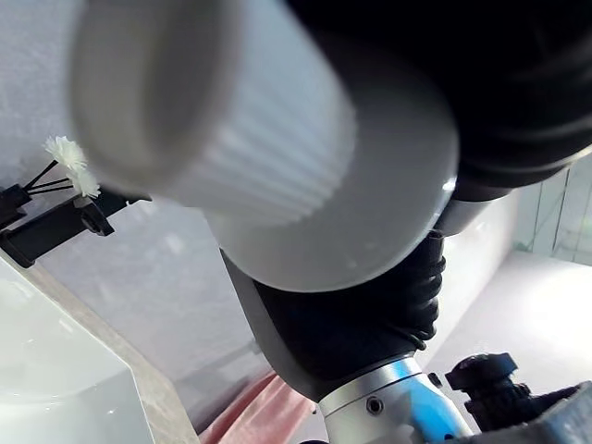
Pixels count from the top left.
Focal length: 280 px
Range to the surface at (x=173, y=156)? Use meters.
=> Looks like 0.076 m.
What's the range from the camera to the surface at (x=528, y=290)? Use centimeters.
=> Looks like 136.6 cm.
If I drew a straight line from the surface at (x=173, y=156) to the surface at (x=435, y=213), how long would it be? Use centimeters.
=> Roughly 6.7 cm in a straight line.
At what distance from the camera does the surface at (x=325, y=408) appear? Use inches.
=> The depth is 5.5 in.
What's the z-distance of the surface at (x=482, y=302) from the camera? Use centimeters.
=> Roughly 137.2 cm.
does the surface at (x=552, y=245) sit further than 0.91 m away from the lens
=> yes
